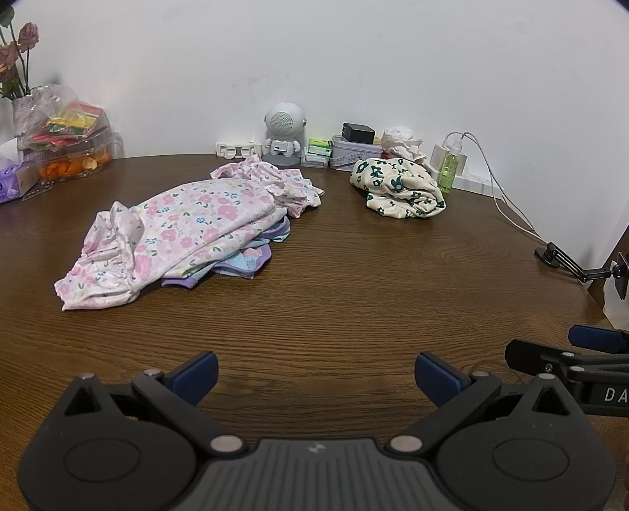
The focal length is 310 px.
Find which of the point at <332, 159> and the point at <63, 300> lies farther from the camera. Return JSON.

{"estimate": "point at <332, 159>"}

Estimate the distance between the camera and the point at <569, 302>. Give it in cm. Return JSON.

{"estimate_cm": 34.7}

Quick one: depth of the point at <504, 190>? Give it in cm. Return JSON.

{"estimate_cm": 70.6}

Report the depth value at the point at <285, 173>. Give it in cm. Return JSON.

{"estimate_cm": 47.2}

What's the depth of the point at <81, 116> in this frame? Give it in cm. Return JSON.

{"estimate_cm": 47.7}

